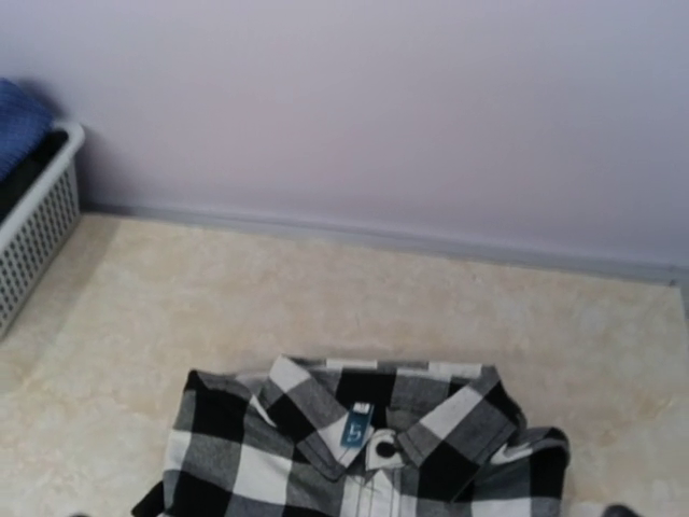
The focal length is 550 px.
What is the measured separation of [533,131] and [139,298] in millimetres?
391

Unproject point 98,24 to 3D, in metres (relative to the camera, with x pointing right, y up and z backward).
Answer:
(-0.216, 0.210, -0.446)

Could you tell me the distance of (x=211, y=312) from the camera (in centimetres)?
49.4

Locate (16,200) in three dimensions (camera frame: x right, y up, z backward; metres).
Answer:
(-0.302, 0.054, -0.469)

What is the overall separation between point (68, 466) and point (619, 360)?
46.1 cm

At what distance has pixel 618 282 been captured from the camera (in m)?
0.491

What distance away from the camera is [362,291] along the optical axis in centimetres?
50.2

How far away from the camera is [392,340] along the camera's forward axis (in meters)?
0.463

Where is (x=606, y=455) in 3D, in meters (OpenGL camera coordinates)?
(0.202, -0.148, -0.376)

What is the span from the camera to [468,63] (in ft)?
1.355

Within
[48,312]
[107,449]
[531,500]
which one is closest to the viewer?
[531,500]

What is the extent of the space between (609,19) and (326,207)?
0.310 meters

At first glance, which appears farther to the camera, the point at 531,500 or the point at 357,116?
the point at 357,116

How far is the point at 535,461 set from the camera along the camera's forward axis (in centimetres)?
32.7

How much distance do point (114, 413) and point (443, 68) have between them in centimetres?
38.7

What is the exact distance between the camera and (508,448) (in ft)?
1.088

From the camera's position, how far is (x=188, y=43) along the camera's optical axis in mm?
447

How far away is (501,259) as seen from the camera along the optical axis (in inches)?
20.57

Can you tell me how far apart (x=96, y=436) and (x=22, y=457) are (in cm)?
6.7

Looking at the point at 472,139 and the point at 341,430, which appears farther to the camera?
the point at 472,139

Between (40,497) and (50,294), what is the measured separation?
0.713 ft

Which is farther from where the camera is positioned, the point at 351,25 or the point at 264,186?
the point at 264,186

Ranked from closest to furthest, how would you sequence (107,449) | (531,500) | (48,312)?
(531,500) < (107,449) < (48,312)
